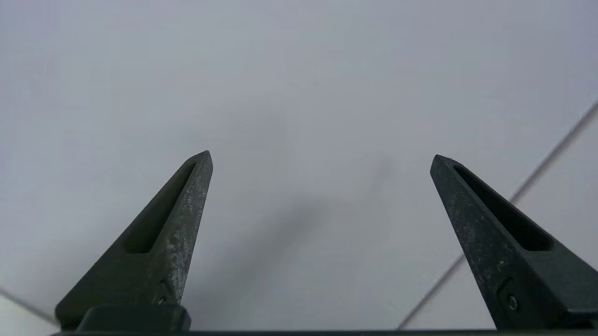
> How far does the camera sit from the surface at x=137, y=227? I need it in millimeters. Digits only.
81
> What distance separates the surface at x=307, y=237 from the camera? I need it in millimeters. Digits only.
277
> How far off is the surface at x=295, y=302 from whoever took this picture? I need it in millimeters. Digits only.
276
> What's the range from the camera to the surface at x=409, y=237? I need it in millimeters. Digits only.
280
> From this vantage point, how far off is the surface at x=235, y=274? I need it in millimeters. Digits only.
275
> From this vantage point, how far off is the surface at x=381, y=140? I need it in millimeters. Digits only.
282
